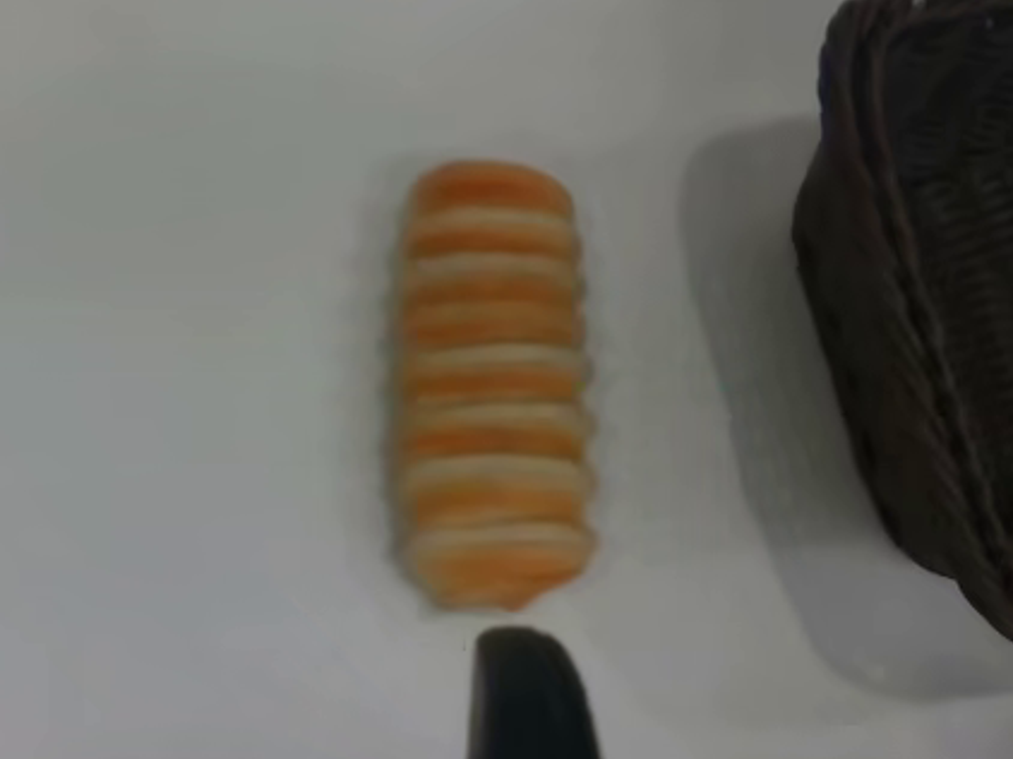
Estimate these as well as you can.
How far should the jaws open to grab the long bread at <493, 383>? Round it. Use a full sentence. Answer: A gripper closing on the long bread at <493, 383> needs an opening of about 6cm.
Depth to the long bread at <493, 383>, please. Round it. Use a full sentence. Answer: The camera sees the long bread at <493, 383> at a depth of 46cm.
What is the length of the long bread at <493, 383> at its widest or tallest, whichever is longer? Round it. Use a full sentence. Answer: Taking its longest dimension, the long bread at <493, 383> measures about 15cm.
